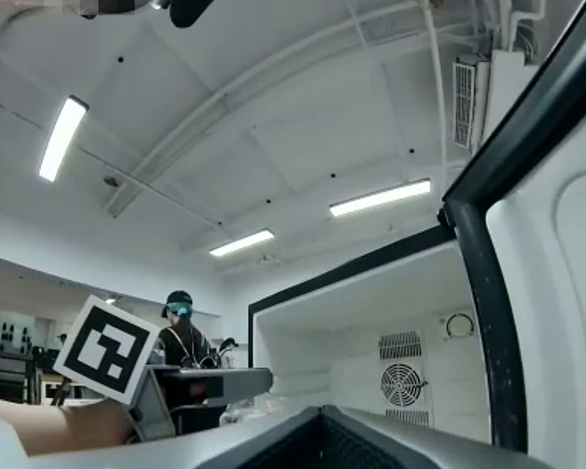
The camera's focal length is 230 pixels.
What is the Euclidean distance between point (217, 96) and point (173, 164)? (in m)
1.048 meters

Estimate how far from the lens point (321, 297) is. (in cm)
30.0 centimeters

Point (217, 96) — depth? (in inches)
84.4 inches

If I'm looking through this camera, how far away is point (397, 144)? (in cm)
264.7 centimeters

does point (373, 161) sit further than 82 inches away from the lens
yep

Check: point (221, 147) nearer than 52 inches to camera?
nope

